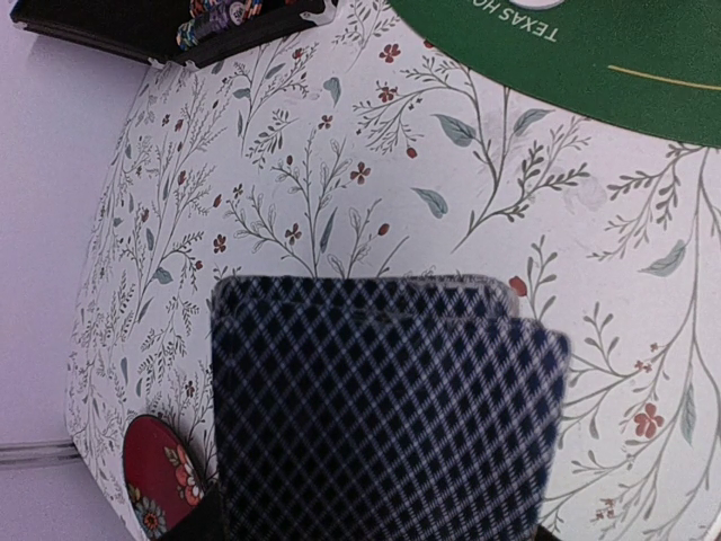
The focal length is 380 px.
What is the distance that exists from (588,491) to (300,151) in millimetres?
278

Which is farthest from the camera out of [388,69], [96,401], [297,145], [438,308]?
[96,401]

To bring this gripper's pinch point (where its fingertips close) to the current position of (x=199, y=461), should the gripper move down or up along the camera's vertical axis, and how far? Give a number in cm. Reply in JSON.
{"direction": "down", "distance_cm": 11.6}

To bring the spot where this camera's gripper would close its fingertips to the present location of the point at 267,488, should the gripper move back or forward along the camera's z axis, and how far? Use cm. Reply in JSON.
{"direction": "back", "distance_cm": 4.1}

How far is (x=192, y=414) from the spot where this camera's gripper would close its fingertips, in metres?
0.257

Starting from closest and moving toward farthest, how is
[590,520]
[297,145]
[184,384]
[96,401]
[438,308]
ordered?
[438,308]
[590,520]
[297,145]
[184,384]
[96,401]

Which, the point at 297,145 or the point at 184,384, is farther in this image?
the point at 184,384

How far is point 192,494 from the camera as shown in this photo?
0.274 m

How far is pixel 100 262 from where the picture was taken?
43.5 cm

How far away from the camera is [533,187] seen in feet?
0.597

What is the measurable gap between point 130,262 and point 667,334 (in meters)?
0.473

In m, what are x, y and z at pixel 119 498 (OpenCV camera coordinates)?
(-0.301, 0.295, 0.360)

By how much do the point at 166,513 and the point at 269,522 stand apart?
0.361 metres

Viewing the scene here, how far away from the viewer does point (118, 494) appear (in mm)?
362

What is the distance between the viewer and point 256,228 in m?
0.279

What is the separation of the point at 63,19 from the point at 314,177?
0.351 m

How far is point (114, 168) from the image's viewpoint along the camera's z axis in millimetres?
458

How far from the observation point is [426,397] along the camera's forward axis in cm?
4.9

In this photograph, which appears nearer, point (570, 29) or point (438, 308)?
point (438, 308)

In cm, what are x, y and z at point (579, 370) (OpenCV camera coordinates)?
(10.6, 5.0, 15.8)

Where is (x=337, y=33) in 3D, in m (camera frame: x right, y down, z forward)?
(-0.016, -0.187, 0.271)

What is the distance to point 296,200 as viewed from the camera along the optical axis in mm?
262

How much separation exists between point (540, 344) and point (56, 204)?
586mm

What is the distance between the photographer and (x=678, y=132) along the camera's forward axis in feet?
0.464

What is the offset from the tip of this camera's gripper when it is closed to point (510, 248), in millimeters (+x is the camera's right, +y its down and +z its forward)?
(78, -60, 91)

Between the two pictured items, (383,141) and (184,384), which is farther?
(184,384)

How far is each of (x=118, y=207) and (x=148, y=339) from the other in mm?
194
